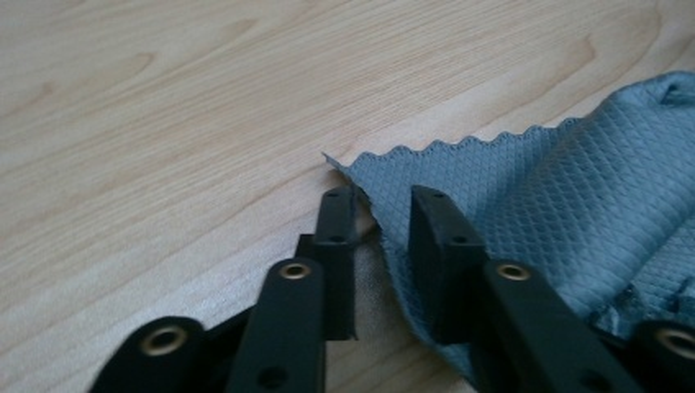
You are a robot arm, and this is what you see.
- camera-to-cloth @ (x=556, y=197) distance: 0.088 m
- the spot at pixel (x=40, y=167) vs the spot at pixel (x=89, y=289) closest: The spot at pixel (x=89, y=289)
- distance the cloth @ (x=556, y=197) to the spot at pixel (x=89, y=289): 0.132 m
